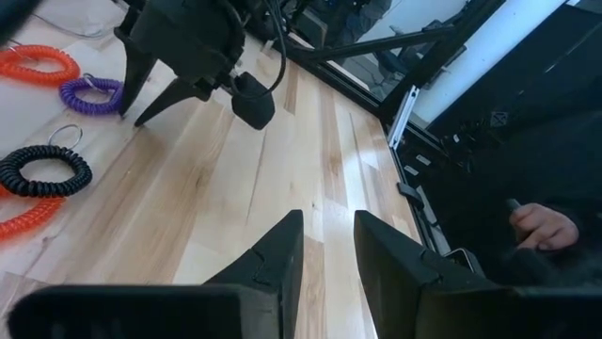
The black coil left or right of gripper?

left

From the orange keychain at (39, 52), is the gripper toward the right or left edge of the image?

right

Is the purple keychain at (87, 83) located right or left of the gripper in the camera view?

left

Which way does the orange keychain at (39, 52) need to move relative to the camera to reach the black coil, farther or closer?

closer

